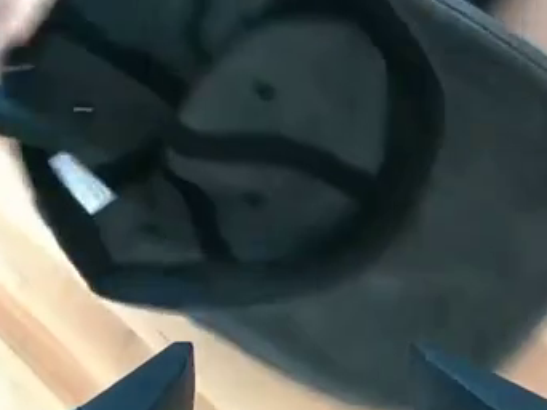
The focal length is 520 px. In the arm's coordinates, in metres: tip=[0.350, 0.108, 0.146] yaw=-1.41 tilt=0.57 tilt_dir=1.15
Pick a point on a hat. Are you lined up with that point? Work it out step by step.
Hat: at (282, 172)
Where the gripper would land: (436, 307)
Gap right in the image ~ -0.070 m
Gap up in the image ~ 0.062 m
Image right, in the arm's axes = (cos(yaw), sin(yaw)) = (cos(-1.41), sin(-1.41)) = (0.160, -0.987)
Image up, in the arm's axes = (-sin(yaw), cos(yaw)) = (0.987, 0.160)
Move = gap right * image right + gap up * image up = -0.070 * (0.160, -0.987) + 0.062 * (0.987, 0.160) = (0.050, 0.079) m
Target = tip + move = (0.350, 0.108) + (0.050, 0.079) = (0.400, 0.187) m
Length of the move = sqrt(0.050**2 + 0.079**2) = 0.093 m
Lined up (within 0.02 m)? 0.093 >= 0.02, so no
